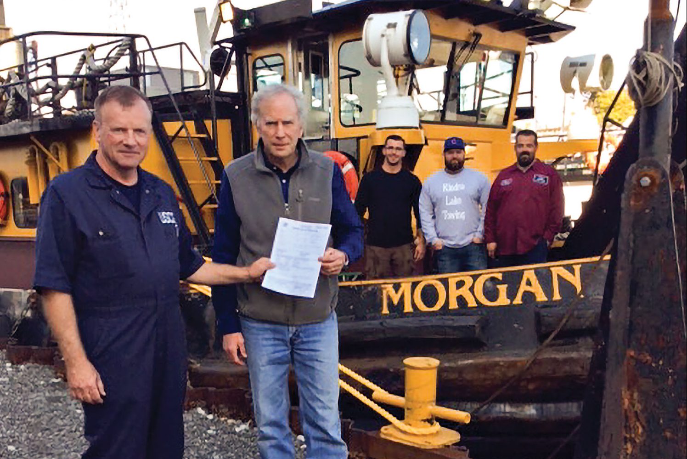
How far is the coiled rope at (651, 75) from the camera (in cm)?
159.3
